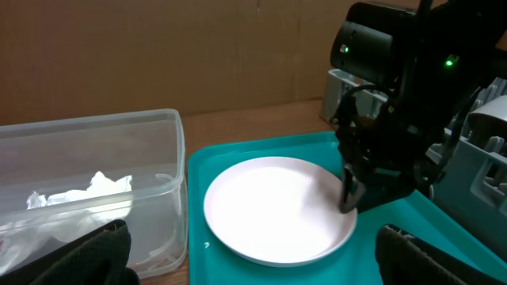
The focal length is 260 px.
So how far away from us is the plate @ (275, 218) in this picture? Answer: approx. 0.319 meters
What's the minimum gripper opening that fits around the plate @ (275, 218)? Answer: approx. 0.184 meters
